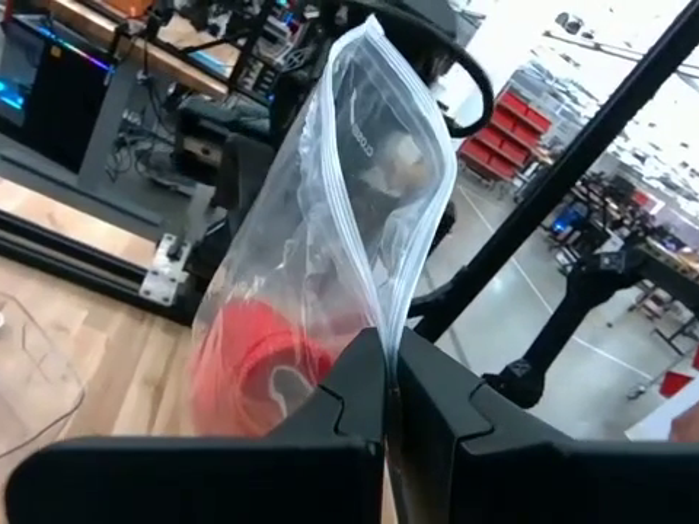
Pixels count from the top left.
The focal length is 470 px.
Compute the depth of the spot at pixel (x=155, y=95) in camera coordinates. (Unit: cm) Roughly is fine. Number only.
224

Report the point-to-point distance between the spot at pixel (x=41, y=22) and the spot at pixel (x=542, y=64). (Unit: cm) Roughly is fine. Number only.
419

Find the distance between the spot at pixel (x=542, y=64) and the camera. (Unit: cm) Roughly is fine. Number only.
458

